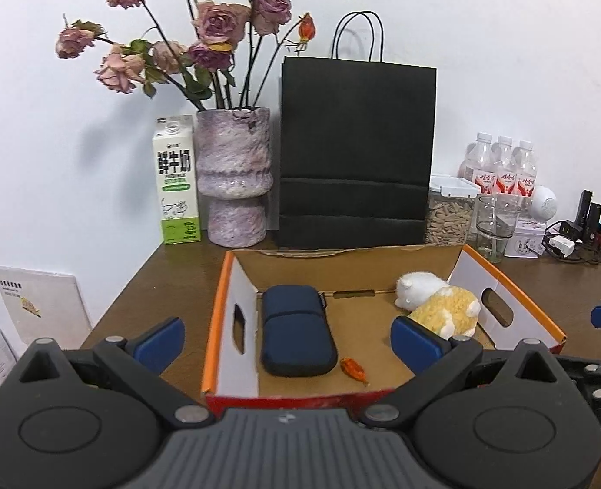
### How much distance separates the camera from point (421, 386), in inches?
2.8 inches or so.

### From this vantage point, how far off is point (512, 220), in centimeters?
Around 55.6 centimeters.

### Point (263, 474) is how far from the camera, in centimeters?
Maybe 4.3 centimeters.

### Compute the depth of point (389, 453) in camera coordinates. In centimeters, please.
4.7 centimeters from the camera.

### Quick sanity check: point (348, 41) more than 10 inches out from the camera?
Yes

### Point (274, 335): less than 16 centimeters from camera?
No

